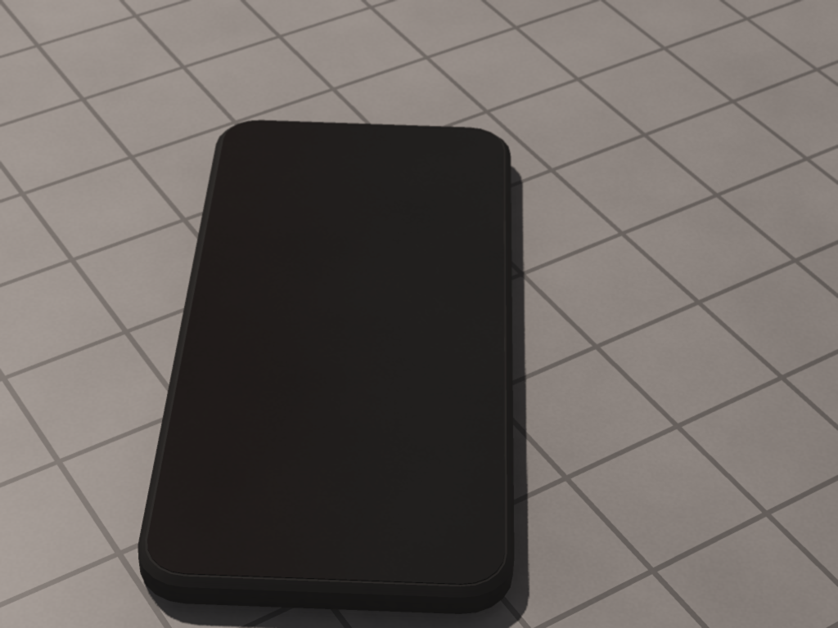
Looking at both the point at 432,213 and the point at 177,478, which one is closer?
the point at 177,478

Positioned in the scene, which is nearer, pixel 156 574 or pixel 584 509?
pixel 156 574

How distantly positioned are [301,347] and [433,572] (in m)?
0.070

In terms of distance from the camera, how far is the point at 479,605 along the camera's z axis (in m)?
0.355

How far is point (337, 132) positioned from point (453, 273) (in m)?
0.061

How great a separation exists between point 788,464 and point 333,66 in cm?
18.0

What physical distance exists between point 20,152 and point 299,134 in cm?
7.2

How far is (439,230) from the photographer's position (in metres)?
0.433

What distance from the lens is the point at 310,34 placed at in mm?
510

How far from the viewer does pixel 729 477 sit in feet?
1.266

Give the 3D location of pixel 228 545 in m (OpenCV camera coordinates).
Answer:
(-0.037, 0.045, 0.358)

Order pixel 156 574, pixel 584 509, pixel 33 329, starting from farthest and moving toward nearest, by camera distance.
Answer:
pixel 33 329 → pixel 584 509 → pixel 156 574

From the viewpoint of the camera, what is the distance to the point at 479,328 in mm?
407

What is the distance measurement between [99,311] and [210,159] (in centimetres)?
6.2

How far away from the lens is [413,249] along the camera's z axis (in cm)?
42.7

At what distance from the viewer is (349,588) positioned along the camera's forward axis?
0.352 meters

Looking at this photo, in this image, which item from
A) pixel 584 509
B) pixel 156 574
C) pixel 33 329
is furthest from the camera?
pixel 33 329

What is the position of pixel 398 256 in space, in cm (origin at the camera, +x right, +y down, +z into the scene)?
(-0.5, -1.3, 42.5)

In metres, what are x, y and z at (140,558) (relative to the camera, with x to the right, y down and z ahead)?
(-0.055, 0.048, 0.357)

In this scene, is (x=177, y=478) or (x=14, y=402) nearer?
(x=177, y=478)

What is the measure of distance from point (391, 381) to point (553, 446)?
0.038m

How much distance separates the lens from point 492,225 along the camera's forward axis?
43.5cm

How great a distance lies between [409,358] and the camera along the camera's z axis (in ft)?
1.311
